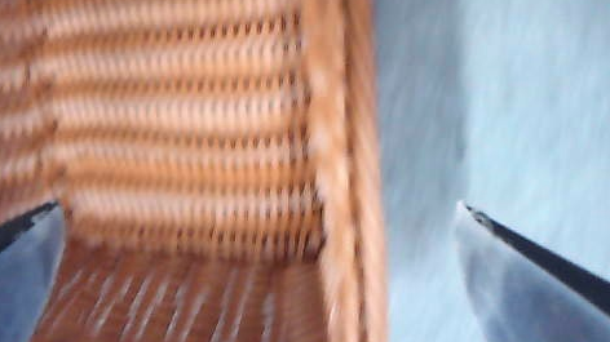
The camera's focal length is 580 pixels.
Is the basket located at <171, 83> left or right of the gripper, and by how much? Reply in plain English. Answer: 4.5cm left to line up with the basket located at <171, 83>.
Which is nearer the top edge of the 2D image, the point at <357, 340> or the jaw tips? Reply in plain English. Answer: The jaw tips are nearer the top of the 2D image than the point at <357, 340>.
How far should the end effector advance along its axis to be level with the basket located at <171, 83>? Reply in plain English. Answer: Estimated 14.2cm.
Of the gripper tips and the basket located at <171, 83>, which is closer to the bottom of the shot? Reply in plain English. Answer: The gripper tips are closer to the bottom edge than the basket located at <171, 83>.
